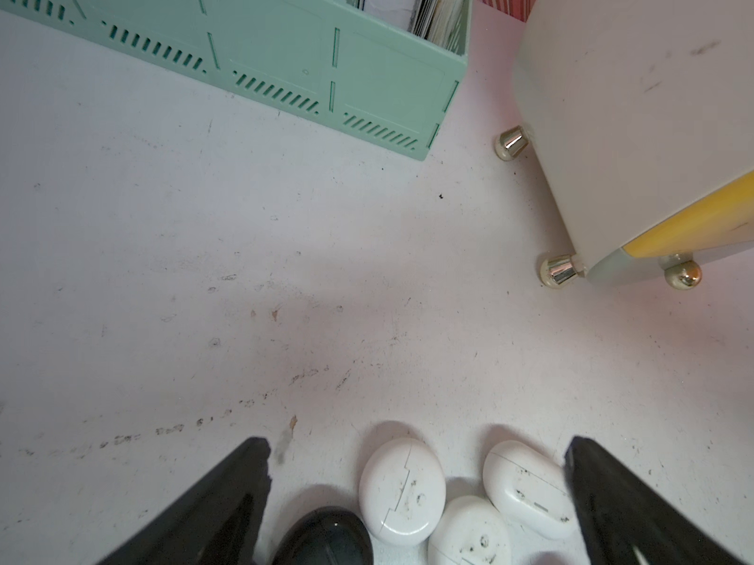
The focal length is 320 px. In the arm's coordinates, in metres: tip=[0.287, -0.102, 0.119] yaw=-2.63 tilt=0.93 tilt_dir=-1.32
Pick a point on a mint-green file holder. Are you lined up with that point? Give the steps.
Mint-green file holder: at (310, 57)
Spot straight below the gripper: (359, 442)
Gap right in the picture: about -0.057 m
Gap up in the picture: about 0.218 m
Picture right, in the arm's axes = (cos(yaw), sin(yaw)) = (cos(-2.63), sin(-2.63)) = (-0.872, -0.490)
Picture up, in the arm's axes = (-sin(yaw), cos(yaw)) = (0.490, -0.872)
Move = gap right * picture right + gap up * picture up = -0.057 * (-0.872, -0.490) + 0.218 * (0.490, -0.872) = (0.157, -0.162) m
New position = tip + move = (0.287, -0.102) + (0.157, -0.162) = (0.444, -0.264) m
Length of the move = sqrt(0.157^2 + (-0.162)^2) = 0.226 m
Lined up (within 0.02 m)? 0.226 >= 0.02, so no
